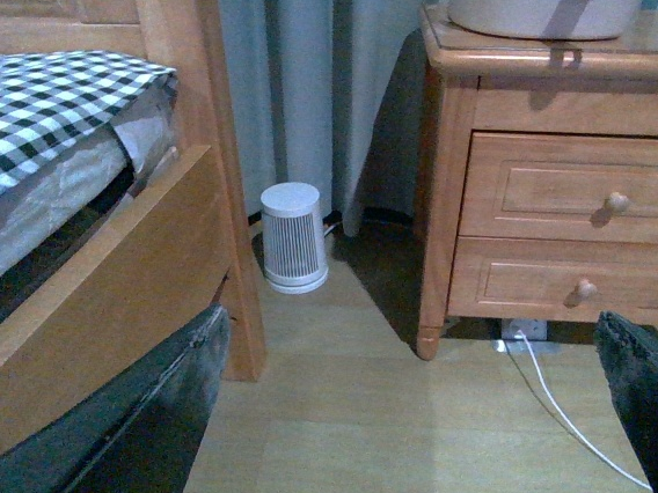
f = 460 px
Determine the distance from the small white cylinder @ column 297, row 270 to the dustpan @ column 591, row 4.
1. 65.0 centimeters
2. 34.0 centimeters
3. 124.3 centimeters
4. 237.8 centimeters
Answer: 1. 65.0 centimeters
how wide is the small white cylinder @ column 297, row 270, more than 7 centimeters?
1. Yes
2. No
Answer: 1. Yes
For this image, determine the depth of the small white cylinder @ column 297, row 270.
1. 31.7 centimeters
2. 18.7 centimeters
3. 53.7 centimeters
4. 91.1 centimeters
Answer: 4. 91.1 centimeters
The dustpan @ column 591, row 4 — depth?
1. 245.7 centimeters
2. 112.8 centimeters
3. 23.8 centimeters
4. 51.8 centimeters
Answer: 4. 51.8 centimeters
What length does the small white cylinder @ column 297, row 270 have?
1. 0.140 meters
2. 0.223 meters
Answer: 2. 0.223 meters
